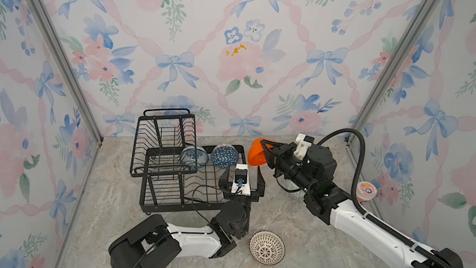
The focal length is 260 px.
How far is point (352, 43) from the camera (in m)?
0.920
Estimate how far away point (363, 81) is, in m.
1.029
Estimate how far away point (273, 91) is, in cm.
107.3
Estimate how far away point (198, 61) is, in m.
0.976
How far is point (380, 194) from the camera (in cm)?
105.8
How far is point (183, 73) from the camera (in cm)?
101.4
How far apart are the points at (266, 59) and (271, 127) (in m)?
0.337
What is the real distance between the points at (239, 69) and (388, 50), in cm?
52.8
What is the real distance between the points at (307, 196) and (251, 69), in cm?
58.4
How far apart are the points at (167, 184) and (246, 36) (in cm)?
61.6
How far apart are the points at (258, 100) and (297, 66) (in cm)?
19.7
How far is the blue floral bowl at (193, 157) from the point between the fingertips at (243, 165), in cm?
36.8
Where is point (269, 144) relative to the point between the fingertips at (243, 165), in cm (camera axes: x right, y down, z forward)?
7.0, -6.1, -3.2
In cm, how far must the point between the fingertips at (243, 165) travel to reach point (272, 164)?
10.2
